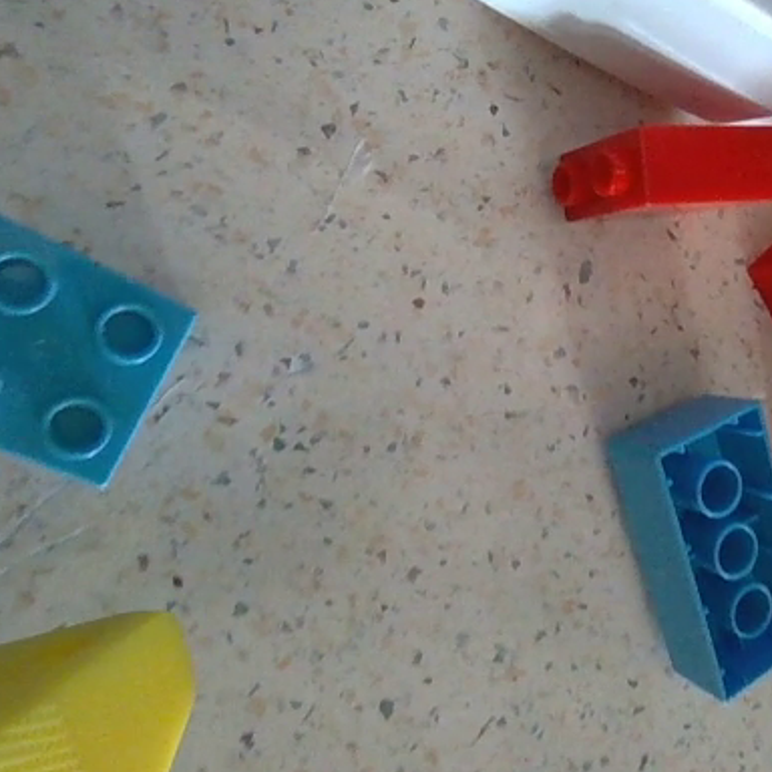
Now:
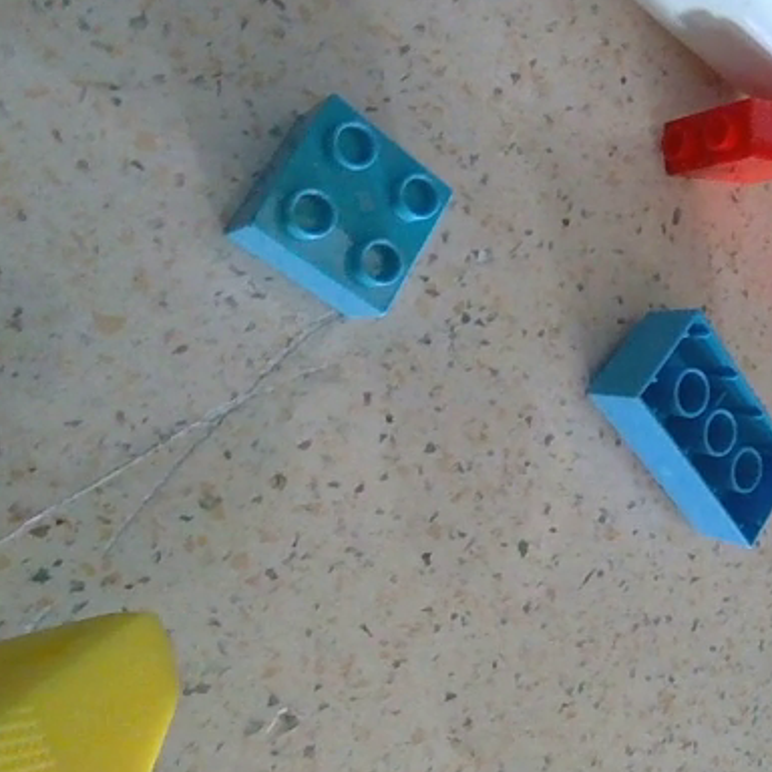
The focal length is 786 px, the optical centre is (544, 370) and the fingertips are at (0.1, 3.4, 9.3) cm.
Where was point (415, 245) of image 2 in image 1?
[141, 392]
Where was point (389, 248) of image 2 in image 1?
[87, 408]
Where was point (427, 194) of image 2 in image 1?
[144, 326]
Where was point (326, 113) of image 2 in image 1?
out of view
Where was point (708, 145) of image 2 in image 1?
[596, 190]
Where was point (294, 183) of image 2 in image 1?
out of view
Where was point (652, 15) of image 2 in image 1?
[519, 23]
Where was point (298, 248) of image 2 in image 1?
out of view
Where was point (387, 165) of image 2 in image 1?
[86, 296]
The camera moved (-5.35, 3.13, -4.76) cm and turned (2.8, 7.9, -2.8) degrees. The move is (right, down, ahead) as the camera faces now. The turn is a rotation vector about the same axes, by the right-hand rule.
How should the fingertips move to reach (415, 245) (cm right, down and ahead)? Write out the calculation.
Same point in image 1: (141, 392)
Lens distortion: small
With the camera's turn undone = (141, 392) rotated by (-2.8, -7.9, 2.8) degrees = (-10, 410)
Shift in x = -10 - 415 = -425 px
Pixels from centre = -10 - 544 = -554 px
Depth = (focal length * move right - pixels from centre * move ahead) / shift = (786 * (-5.35) - (-554) * (-4.76)) / (-425) = (-4205.1 - 2637.04) / (-425) = -6842.14 / (-425) = 16.1 cm
Right of the camera = (x - centre x) * depth / focal length = (415 - 544) * 16.1 / 786 = -2.6 cm
Down from the camera = (y - centre y) * depth / focal length = (245 - 370) * 16.1 / 786 = -2.6 cm
Offset = (right, down, depth) - fingertips = (-2.6, -2.6, 16.1) - (0.1, 3.4, 9.3) = (-2.7, -6.0, 6.8) cm
Would the fingertips close on that exact spot? no
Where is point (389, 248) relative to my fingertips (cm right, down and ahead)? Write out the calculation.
Same point in image 1: (87, 408)
Lens distortion: small
With the camera's turn undone = (87, 408) rotated by (-2.8, -7.9, 2.8) degrees = (-76, 425)
Shift in x = -76 - 389 = -465 px
Pixels from centre = -76 - 544 = -620 px
Depth = (focal length * move right - pixels from centre * move ahead) / shift = (786 * (-5.35) - (-620) * (-4.76)) / (-465) = (-4205.1 - 2951.2) / (-465) = -7156.3 / (-465) = 15.4 cm
Right of the camera = (x - centre x) * depth / focal length = (389 - 544) * 15.4 / 786 = -3.0 cm
Down from the camera = (y - centre y) * depth / focal length = (248 - 370) * 15.4 / 786 = -2.4 cm
Offset = (right, down, depth) - fingertips = (-3.0, -2.4, 15.4) - (0.1, 3.4, 9.3) = (-3.1, -5.8, 6.1) cm
Would the fingertips close on that exact spot? no
